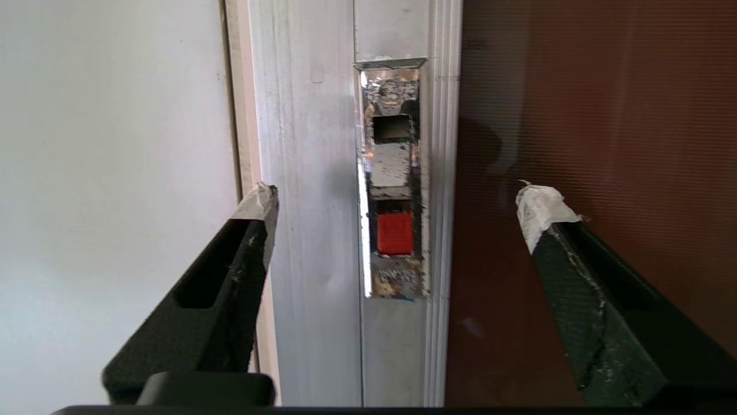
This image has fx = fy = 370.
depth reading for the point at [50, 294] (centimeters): 41.9
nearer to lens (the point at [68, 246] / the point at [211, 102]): point at [211, 102]
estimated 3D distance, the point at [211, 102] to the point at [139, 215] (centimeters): 14.7
